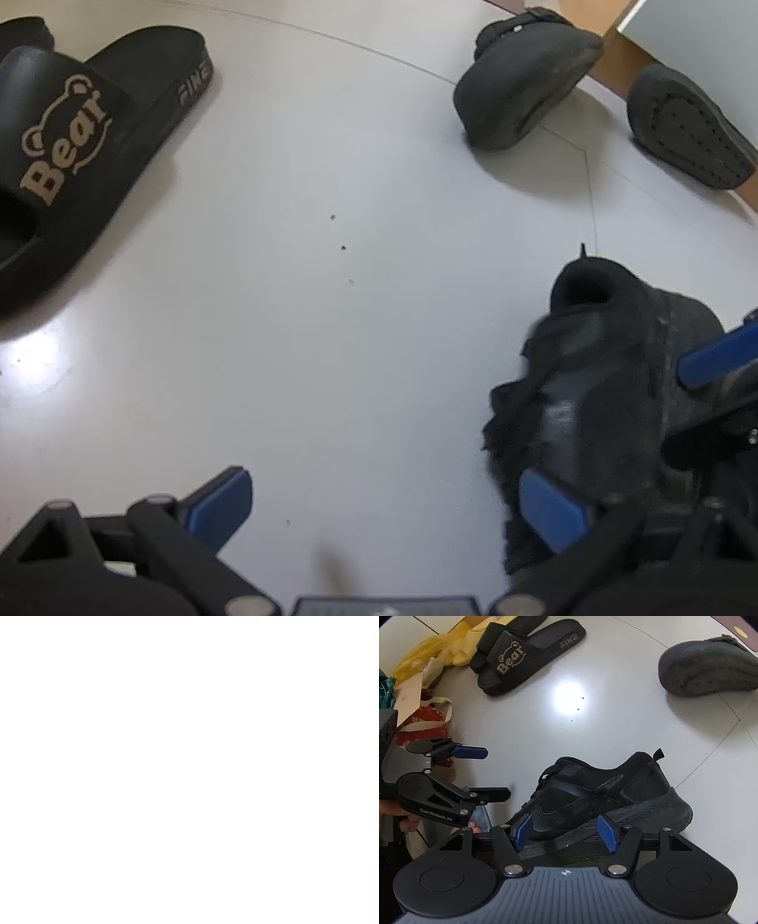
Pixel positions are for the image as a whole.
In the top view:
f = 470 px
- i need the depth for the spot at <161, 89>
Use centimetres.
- 25.5 cm
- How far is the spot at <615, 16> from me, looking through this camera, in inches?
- 19.0 in
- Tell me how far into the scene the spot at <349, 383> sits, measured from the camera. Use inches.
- 9.7 in
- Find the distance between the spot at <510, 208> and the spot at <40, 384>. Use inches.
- 13.6 in
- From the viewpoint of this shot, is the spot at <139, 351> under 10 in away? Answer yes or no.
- yes
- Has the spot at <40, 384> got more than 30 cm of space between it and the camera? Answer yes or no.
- no
